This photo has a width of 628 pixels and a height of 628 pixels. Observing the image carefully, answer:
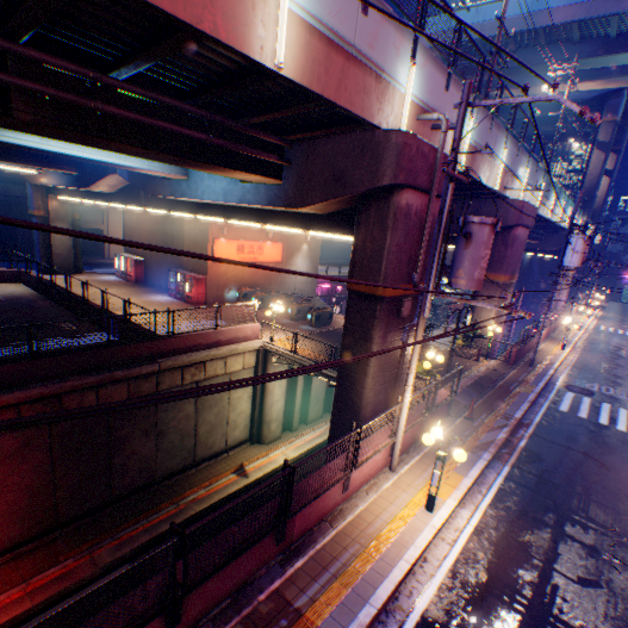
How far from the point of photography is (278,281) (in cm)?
3262

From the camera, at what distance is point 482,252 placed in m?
8.55

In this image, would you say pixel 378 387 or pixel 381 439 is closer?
pixel 381 439

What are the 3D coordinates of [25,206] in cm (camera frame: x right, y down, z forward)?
(-2833, -1044, 3903)

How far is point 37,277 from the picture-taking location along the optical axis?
26.0 metres

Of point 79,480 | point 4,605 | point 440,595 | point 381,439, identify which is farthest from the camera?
point 79,480

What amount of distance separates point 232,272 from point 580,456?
23512mm

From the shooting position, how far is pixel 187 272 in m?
28.4

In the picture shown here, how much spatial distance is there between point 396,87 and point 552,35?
34484mm

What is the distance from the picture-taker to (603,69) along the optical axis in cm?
3724

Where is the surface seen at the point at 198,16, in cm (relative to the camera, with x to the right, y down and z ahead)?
(-179, -464, 630)

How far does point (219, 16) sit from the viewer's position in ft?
21.5

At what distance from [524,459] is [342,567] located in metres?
8.43

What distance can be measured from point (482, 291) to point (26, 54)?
22350mm

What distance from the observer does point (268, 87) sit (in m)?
9.16

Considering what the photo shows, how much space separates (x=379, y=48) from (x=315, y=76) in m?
2.59

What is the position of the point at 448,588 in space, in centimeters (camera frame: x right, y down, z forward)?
(279, 566, 746)

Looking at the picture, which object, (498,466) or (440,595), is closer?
(440,595)

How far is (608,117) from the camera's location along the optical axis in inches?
1698

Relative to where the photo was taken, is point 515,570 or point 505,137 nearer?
point 515,570

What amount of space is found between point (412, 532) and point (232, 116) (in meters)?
11.8

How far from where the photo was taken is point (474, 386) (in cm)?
1780

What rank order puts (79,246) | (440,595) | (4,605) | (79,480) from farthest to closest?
(79,246) > (79,480) > (4,605) > (440,595)
